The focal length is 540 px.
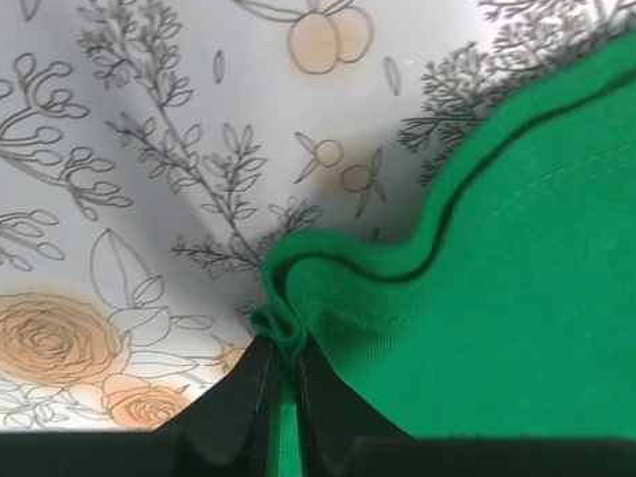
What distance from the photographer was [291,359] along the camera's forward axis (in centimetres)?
13.5

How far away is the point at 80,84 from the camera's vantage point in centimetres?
9.7

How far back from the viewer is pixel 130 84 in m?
0.099

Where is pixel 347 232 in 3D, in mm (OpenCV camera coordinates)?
(7, -1, 127)

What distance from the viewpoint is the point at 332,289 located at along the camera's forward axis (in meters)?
0.136

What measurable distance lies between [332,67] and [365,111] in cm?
1.1

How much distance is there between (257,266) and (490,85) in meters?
0.064

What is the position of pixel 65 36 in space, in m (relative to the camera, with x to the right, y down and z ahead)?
(-0.043, -0.035, 0.092)

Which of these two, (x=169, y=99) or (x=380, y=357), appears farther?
(x=380, y=357)

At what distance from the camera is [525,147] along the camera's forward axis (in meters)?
0.114

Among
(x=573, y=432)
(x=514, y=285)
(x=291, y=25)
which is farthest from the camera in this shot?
(x=573, y=432)

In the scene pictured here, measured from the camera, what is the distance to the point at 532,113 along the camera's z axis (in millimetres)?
110

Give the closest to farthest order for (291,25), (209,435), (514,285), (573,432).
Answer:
(209,435) → (291,25) → (514,285) → (573,432)

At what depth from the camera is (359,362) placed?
15.4 cm

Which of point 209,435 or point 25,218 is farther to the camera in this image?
point 25,218

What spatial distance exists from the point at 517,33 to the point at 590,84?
0.062 ft

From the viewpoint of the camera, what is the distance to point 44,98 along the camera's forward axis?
98mm

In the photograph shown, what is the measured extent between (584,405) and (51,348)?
166 millimetres

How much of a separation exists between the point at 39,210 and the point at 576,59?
0.113 meters

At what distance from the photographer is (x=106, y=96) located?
0.099 metres

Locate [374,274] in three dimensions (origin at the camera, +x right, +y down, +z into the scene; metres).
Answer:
(0.014, 0.009, 0.133)

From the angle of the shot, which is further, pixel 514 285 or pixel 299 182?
pixel 514 285
